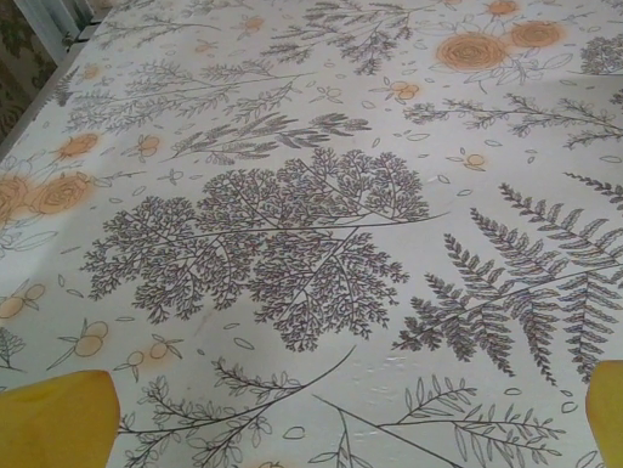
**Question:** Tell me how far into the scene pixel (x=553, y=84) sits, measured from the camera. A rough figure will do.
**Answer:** roughly 24 centimetres

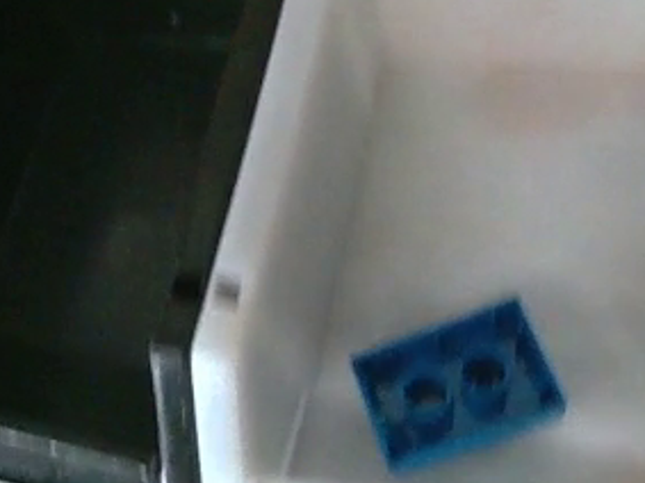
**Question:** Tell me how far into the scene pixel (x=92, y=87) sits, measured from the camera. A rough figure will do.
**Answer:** roughly 32 centimetres

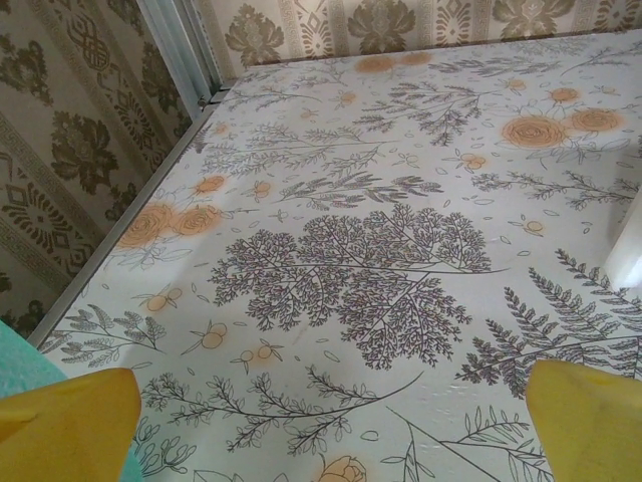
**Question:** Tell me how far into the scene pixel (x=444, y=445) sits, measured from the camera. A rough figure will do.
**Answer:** roughly 15 centimetres

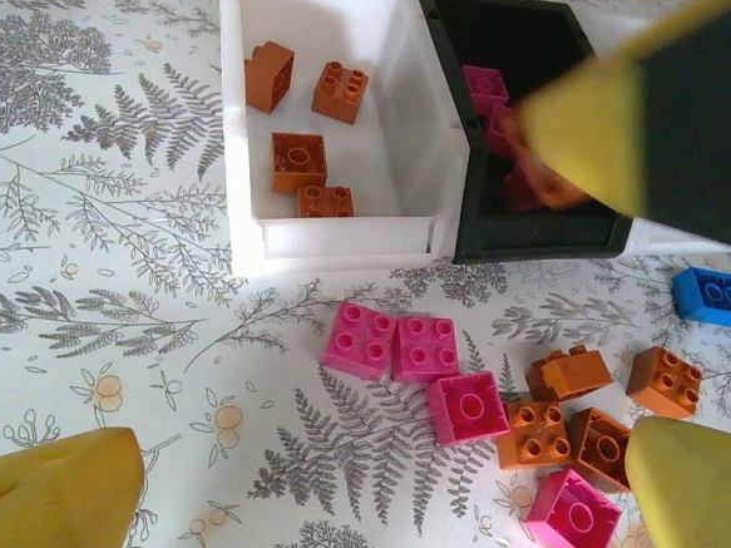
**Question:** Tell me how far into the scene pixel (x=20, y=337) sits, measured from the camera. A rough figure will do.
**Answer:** roughly 23 centimetres

